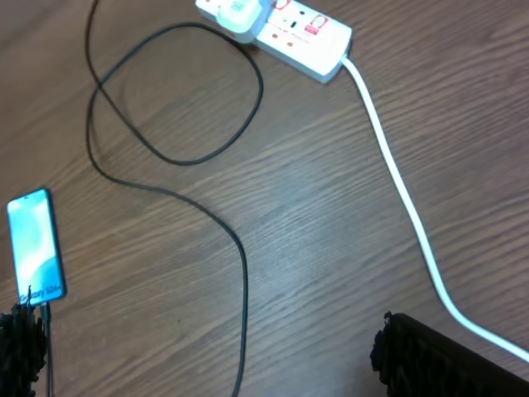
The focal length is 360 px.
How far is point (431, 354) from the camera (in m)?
0.07
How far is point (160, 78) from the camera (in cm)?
49.7
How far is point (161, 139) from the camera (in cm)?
48.2
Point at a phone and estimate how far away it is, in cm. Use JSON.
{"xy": [30, 216], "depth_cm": 51.7}
